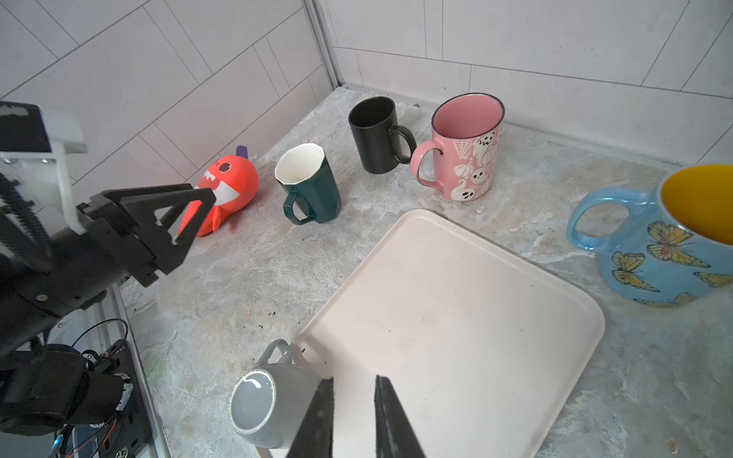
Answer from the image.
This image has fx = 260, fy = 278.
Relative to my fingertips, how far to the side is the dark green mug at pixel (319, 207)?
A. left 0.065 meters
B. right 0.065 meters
A.
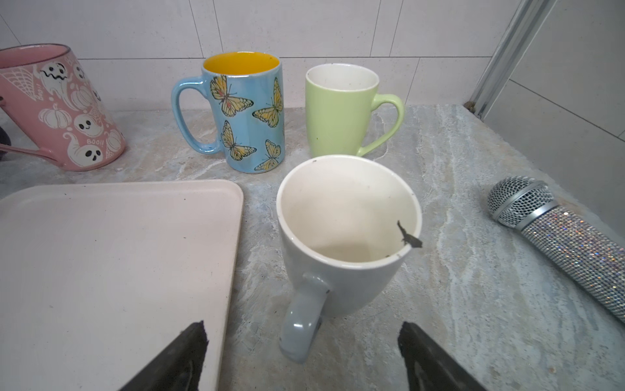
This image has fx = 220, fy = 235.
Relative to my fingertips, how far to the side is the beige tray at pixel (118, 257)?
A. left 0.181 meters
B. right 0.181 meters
A.
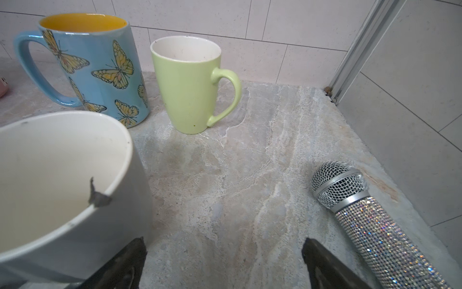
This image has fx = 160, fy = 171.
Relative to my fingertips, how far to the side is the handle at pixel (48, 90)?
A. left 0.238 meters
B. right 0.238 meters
A.
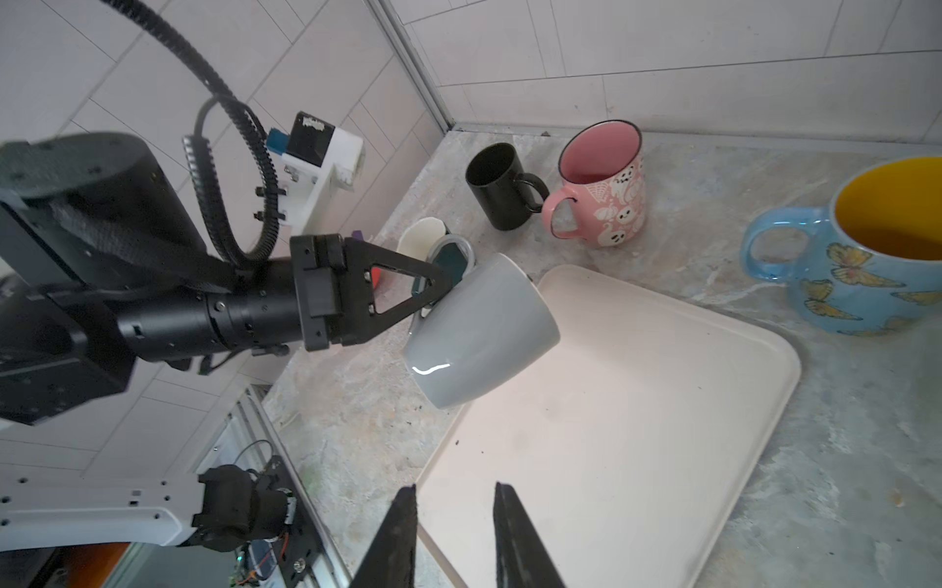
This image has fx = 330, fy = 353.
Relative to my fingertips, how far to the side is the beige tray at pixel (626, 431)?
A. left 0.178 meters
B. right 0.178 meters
B.
